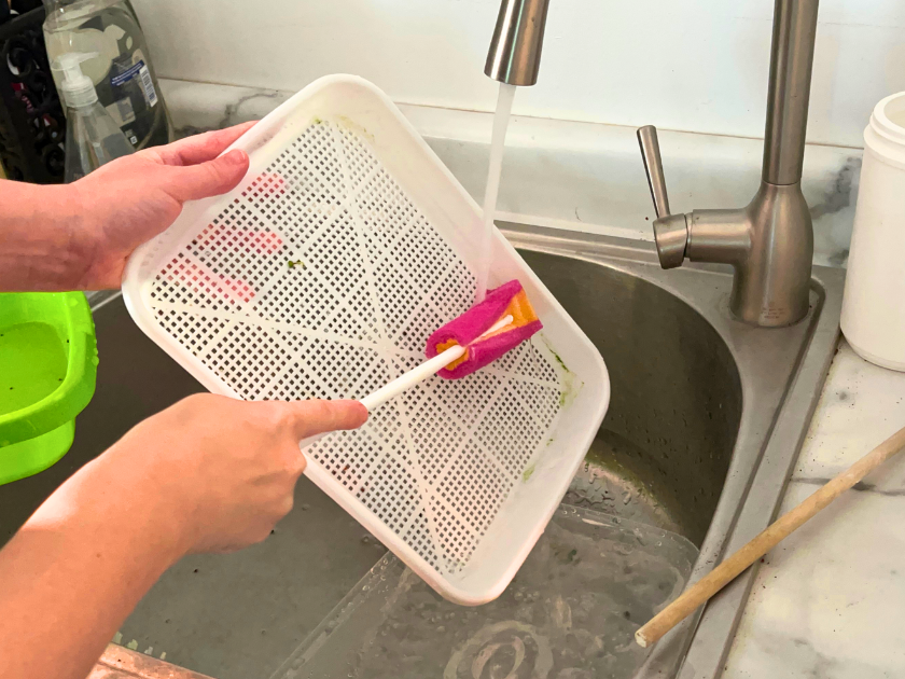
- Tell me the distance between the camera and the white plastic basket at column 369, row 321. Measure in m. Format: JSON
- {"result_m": 0.861}
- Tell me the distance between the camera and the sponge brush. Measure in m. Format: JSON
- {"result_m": 0.875}
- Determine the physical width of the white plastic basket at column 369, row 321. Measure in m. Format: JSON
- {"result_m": 0.211}
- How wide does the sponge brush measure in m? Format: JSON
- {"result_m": 0.040}
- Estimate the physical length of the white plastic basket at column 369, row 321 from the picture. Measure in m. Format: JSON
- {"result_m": 0.349}
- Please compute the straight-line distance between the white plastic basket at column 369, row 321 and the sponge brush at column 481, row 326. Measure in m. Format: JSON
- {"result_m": 0.080}
